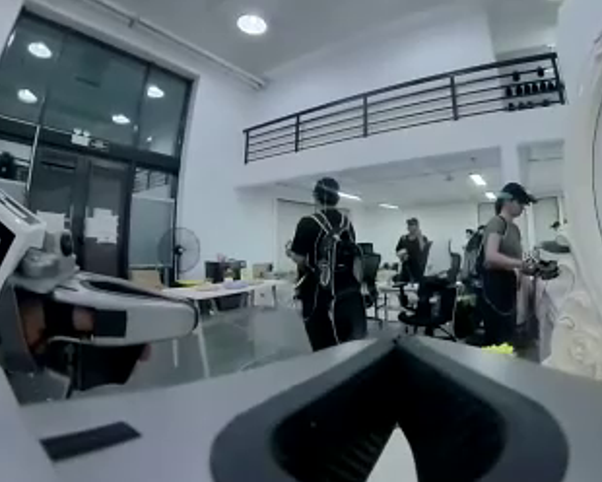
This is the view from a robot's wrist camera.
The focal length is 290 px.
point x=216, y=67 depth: 5007mm.
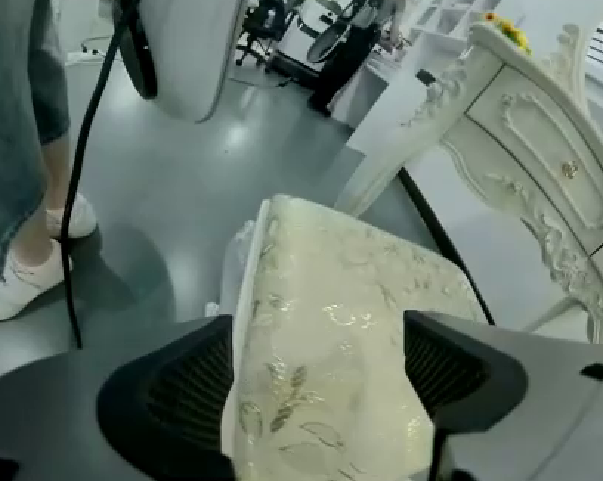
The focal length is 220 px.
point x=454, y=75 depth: 268mm.
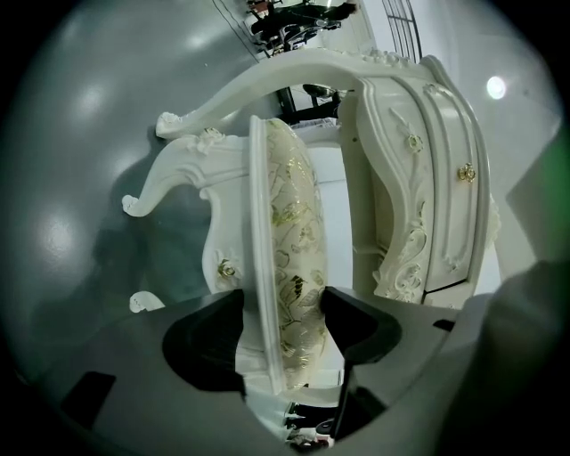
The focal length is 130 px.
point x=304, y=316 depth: 77mm.
